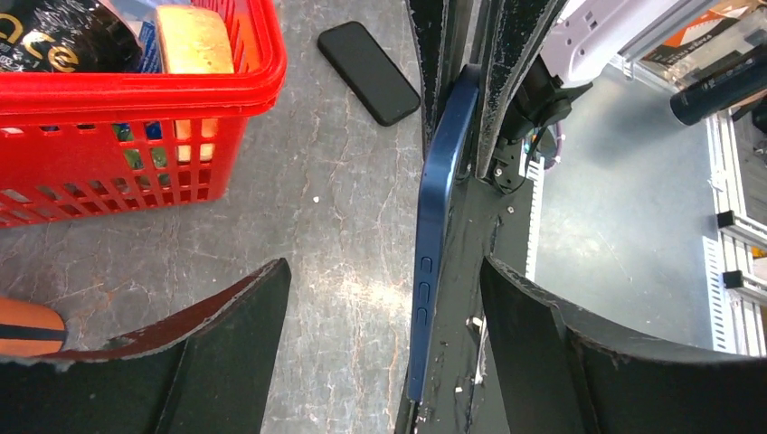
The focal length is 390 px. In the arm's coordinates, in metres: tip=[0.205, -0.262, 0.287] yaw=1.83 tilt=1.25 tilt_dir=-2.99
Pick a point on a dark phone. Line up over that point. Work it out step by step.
Dark phone: at (350, 49)
Where the gripper would land: (385, 266)
Gap right in the picture ≈ 0.035 m (measured in the arm's xy plane; from this camera angle, the point appears left of the landing spot)
Gap up in the picture ≈ 0.357 m
Picture right, in the arm's axes = (cos(yaw), sin(yaw)) = (cos(1.83), sin(1.83)) = (-0.256, 0.967)
Picture up, in the arm's axes = (-sin(yaw), cos(yaw)) = (-0.967, -0.256)
Move = gap right · picture right + gap up · picture up = 0.035 · (-0.256, 0.967) + 0.357 · (-0.967, -0.256) = (-0.354, -0.058) m
Goal = tip + move = (0.205, -0.262) + (-0.354, -0.058) = (-0.149, -0.320) m
Distance to move = √((-0.354)² + (-0.058)²) = 0.359 m
Lined up before moving (within 0.02 m)? 0.359 ≥ 0.02, so no
